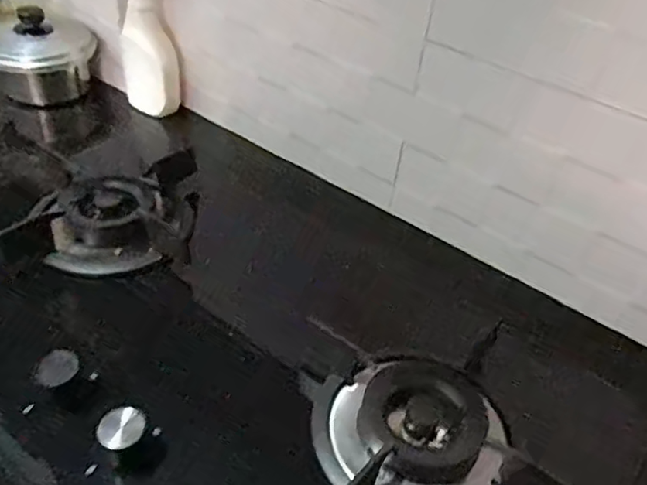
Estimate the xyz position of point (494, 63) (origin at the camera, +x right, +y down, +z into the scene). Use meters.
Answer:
(0.181, -0.188, 0.649)

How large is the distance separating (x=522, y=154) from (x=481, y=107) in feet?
0.223

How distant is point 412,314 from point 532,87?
271 mm

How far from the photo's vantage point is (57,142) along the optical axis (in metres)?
1.017

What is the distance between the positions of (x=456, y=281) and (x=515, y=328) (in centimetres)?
8.8

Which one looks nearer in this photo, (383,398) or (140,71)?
(383,398)

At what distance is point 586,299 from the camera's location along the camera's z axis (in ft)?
2.190

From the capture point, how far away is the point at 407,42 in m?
0.691

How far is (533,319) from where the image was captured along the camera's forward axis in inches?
26.21

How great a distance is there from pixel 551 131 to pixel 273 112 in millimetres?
430

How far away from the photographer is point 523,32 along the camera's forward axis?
0.627 m

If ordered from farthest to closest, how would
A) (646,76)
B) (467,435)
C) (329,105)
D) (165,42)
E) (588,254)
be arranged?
(165,42), (329,105), (588,254), (646,76), (467,435)

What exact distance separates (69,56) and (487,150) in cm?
70.0

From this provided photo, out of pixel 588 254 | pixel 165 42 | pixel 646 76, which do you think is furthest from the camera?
pixel 165 42

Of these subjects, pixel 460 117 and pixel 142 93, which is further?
pixel 142 93

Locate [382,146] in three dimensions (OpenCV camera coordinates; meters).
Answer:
(0.077, -0.123, 0.787)

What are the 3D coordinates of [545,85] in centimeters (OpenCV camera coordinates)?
(22.6, -15.8, 62.2)

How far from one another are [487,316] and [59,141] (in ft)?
2.537

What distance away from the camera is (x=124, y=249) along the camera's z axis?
0.679m

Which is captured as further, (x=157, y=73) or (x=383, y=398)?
(x=157, y=73)

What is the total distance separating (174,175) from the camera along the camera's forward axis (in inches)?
30.70

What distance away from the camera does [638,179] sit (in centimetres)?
61.1

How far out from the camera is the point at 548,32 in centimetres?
61.5
